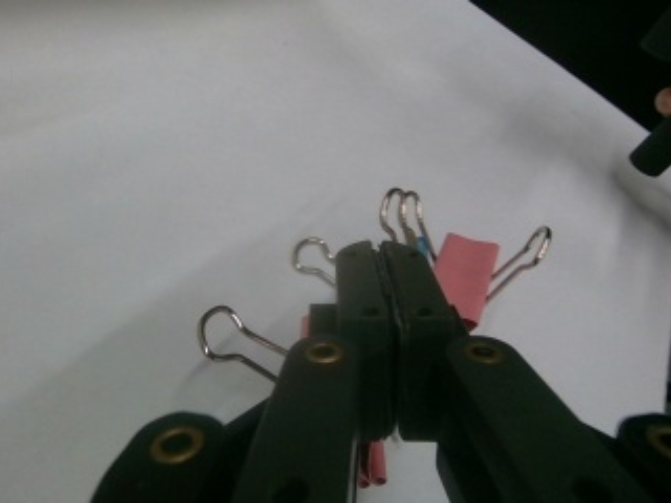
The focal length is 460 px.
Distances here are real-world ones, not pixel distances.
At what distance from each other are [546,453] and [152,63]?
204mm

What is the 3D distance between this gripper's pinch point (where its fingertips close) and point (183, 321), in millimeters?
58

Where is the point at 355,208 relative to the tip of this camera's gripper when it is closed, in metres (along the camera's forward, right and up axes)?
(0.081, 0.000, 0.026)

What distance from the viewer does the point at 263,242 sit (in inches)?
6.40

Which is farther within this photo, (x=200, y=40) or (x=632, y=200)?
(x=632, y=200)

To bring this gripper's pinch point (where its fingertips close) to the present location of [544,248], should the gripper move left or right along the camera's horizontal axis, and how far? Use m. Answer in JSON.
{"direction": "right", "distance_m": 0.097}

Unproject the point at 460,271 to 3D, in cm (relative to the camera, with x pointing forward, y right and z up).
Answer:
(15.5, 4.2, -0.7)

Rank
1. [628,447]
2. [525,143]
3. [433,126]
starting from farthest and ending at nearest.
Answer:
1. [525,143]
2. [433,126]
3. [628,447]

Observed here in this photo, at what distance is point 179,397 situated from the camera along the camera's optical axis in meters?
0.119

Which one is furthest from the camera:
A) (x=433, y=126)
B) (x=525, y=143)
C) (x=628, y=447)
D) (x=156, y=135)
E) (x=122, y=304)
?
(x=525, y=143)

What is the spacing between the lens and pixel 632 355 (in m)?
0.214

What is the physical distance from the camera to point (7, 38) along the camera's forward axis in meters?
0.168

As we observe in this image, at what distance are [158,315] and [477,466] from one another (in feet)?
0.324

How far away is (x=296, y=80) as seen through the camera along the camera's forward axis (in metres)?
0.234

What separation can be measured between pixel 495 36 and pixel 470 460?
438mm

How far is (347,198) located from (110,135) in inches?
3.70

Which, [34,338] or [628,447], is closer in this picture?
[628,447]

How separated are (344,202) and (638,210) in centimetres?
23.7

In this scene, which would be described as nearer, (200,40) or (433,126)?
(200,40)

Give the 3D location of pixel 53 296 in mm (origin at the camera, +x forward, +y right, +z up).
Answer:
(121, -76, -12)

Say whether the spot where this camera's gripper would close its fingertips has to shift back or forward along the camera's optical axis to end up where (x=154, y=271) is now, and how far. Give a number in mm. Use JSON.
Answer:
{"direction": "forward", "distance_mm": 24}

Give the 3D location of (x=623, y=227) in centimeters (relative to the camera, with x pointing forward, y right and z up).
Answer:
(28.9, 18.3, 1.5)

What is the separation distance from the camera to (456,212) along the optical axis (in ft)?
0.733

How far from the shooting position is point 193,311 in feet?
0.444

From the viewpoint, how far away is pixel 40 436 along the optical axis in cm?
10.1

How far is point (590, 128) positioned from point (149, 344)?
0.377 meters

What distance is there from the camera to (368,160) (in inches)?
8.61
